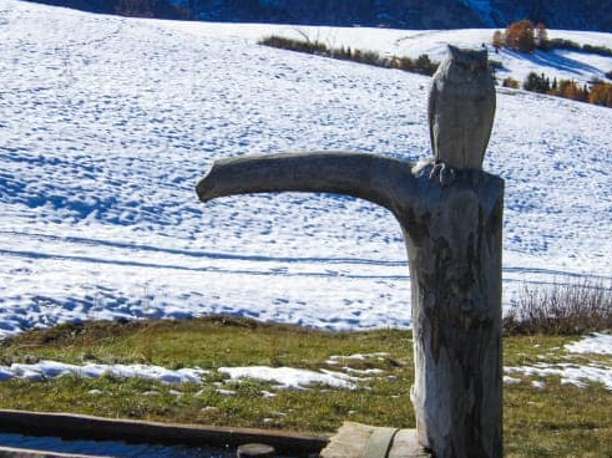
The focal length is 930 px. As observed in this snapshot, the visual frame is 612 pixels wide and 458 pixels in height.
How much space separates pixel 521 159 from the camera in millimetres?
34843

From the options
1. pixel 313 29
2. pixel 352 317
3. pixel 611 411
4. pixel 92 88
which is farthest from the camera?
pixel 313 29

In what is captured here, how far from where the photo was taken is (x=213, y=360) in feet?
43.0

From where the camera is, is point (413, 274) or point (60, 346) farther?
point (60, 346)

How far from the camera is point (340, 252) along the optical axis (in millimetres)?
23917

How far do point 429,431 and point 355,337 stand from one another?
12620mm

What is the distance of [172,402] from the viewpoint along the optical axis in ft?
33.0

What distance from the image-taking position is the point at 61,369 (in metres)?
10.9

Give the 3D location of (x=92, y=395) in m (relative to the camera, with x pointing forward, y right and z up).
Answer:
(10.03, -2.28, -1.79)

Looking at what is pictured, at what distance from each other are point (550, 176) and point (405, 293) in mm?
14994

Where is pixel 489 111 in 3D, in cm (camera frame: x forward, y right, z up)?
(437, 87, 56)

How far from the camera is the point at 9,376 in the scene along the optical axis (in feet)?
34.0

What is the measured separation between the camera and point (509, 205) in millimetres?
30216

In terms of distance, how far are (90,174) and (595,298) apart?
44.7 ft

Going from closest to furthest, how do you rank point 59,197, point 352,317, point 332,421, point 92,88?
point 332,421 → point 352,317 → point 59,197 → point 92,88

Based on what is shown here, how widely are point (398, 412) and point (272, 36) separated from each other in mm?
42719

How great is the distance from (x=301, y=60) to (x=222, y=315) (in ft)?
90.2

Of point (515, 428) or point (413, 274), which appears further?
point (515, 428)

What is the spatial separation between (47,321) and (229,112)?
18779 mm

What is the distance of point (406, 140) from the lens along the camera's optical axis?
111 feet

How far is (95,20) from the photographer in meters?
44.0

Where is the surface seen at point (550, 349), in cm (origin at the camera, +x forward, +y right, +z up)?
(1717, 456, -224)
